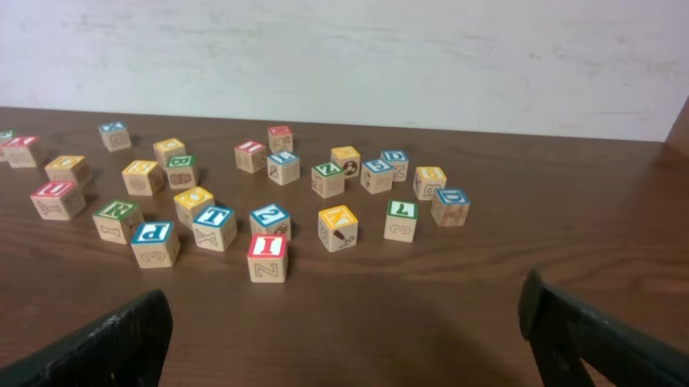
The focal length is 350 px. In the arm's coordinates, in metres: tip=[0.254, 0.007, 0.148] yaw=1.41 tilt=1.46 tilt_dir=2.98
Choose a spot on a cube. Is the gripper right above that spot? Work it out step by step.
Cube: pixel (338, 224)
Where the gripper would land: below the picture
Error right in the picture ≈ 0.000 m
Error up in the picture ≈ 0.203 m
Picture right, in the arm's axes = (cos(yaw), sin(yaw)) = (cos(1.41), sin(1.41)) = (0.160, 0.987)
Picture up, in the arm's axes = (-sin(yaw), cos(yaw)) = (-0.987, 0.160)
Move = error right × picture right + error up × picture up = 0.000 × (0.160, 0.987) + 0.203 × (-0.987, 0.160) = (-0.200, 0.032) m
Target = tip + move = (0.254, 0.007) + (-0.200, 0.032) = (0.054, 0.039) m
Length of the move = √((-0.200)² + 0.032²) = 0.203 m
Lined up (within 0.02 m)? 0.203 ≥ 0.02, so no
